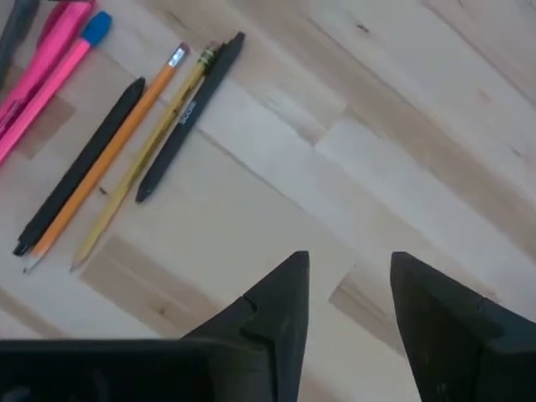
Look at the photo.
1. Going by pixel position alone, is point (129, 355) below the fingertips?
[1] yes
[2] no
[1]
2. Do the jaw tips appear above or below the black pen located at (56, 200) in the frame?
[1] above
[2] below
[2]
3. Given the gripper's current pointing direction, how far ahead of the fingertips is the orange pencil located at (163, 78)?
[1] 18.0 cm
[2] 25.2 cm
[1]
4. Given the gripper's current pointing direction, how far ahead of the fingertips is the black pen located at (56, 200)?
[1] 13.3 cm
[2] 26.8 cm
[1]
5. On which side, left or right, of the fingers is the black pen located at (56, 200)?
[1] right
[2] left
[2]
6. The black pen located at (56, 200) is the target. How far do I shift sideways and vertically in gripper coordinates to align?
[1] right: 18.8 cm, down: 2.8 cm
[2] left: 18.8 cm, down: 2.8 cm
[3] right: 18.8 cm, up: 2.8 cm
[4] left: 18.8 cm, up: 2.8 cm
[2]
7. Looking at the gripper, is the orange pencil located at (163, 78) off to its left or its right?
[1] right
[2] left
[2]
